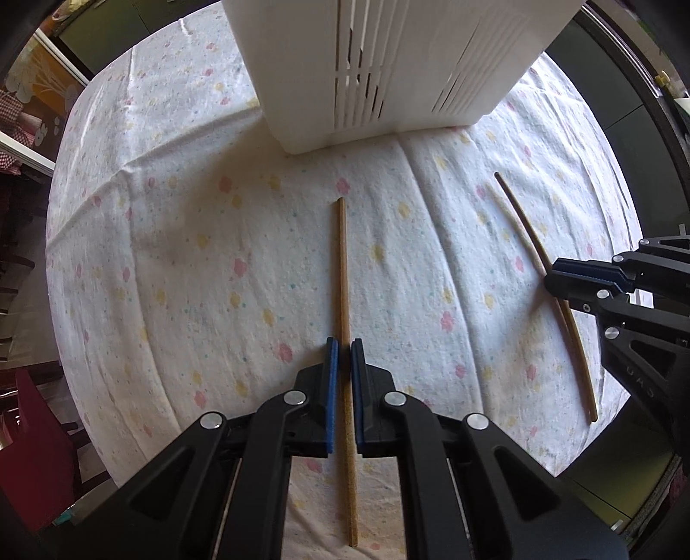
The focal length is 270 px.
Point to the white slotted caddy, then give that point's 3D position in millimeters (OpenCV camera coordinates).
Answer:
[388, 65], at (18, -84, 76)

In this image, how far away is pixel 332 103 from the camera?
96mm

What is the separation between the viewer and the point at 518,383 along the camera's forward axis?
0.130m

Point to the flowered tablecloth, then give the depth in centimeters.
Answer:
(194, 259), 12.9 centimeters

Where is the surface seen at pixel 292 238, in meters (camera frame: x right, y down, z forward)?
(-0.025, -0.022, 0.132)

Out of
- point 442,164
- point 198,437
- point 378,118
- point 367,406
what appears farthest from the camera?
point 442,164

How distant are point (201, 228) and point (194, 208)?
0.55 inches

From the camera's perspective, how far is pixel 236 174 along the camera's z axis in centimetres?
13.3

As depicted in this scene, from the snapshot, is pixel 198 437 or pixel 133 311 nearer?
pixel 198 437

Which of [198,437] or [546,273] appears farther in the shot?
[546,273]

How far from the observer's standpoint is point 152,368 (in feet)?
0.405

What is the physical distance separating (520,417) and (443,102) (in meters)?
0.195

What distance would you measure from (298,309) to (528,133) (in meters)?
0.209

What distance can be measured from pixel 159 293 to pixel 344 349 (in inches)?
4.33

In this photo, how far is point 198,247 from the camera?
0.425ft

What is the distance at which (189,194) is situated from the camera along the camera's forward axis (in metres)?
0.131

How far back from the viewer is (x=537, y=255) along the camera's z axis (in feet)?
0.445

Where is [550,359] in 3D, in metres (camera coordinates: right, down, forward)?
(0.139, 0.052, 0.132)

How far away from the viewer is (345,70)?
76mm
